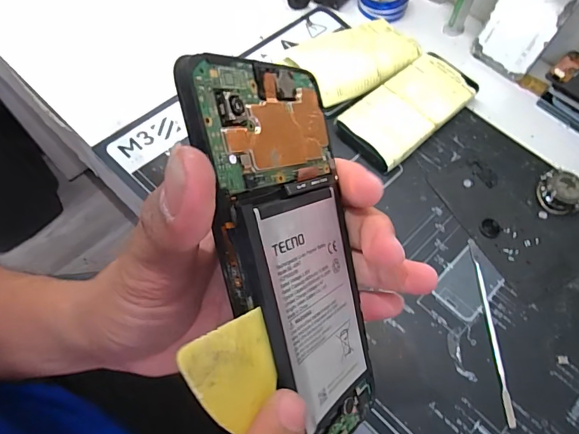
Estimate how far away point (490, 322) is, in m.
0.35
